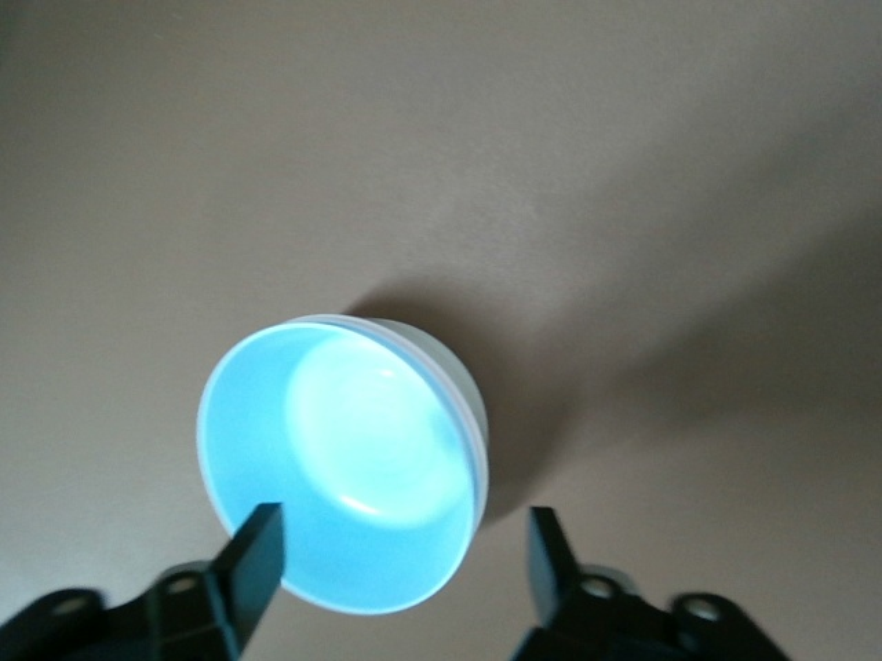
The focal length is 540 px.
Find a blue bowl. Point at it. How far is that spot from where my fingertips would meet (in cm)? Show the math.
Where the fingertips would meet: pixel (409, 526), depth ~ 16.4 cm
Blue bowl: pixel (345, 460), depth ~ 24.9 cm
Forward = object depth - fingertip depth = 24.9 - 16.4 = 8.5 cm
Right of the fingertips ~ -3.6 cm
Down from the fingertips ~ 0.0 cm
Total distance = sqrt(forward**2 + right**2 + down**2) = sqrt(8.5**2 + (-3.6)**2 + 0.0**2) = 9.2 cm
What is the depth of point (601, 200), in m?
0.209
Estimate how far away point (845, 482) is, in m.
0.201
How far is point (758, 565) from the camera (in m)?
0.217
